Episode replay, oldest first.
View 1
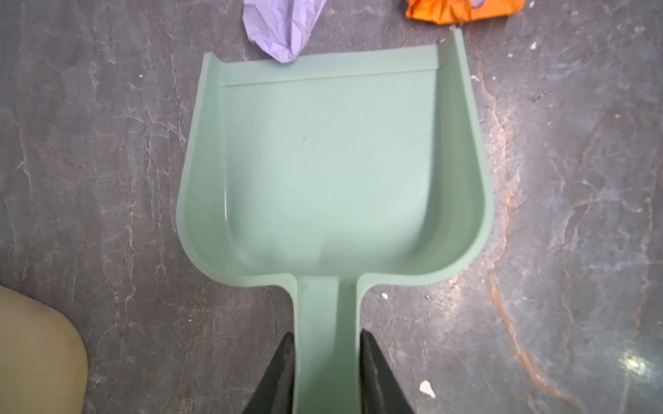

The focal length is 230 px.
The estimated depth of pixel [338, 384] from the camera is 7.6 centimetres.
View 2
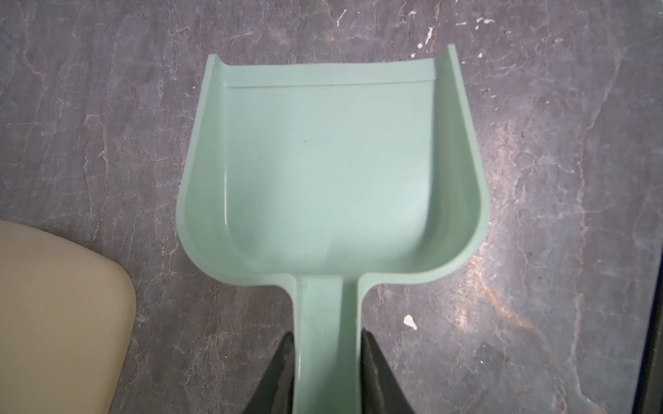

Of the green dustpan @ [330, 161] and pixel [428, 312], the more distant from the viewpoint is pixel [428, 312].
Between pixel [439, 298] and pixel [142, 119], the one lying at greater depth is pixel [142, 119].
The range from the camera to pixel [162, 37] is 22.3 centimetres.
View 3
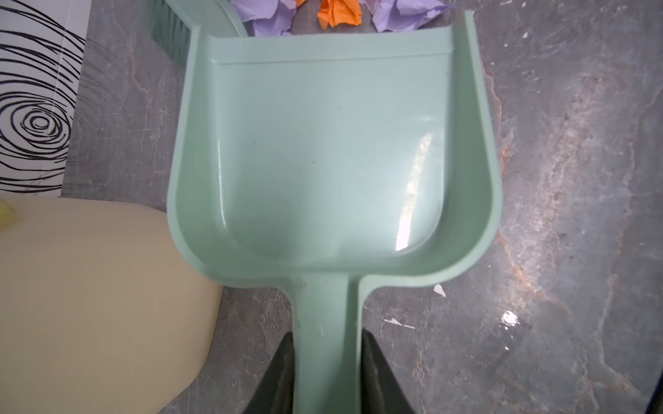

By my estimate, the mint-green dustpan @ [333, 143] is 11.9 centimetres from the camera.
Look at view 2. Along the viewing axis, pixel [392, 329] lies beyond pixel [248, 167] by 3.0 centimetres.
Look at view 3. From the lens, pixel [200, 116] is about 11.8 centimetres away.
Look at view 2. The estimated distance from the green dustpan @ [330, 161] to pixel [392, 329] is 11.9 centimetres.
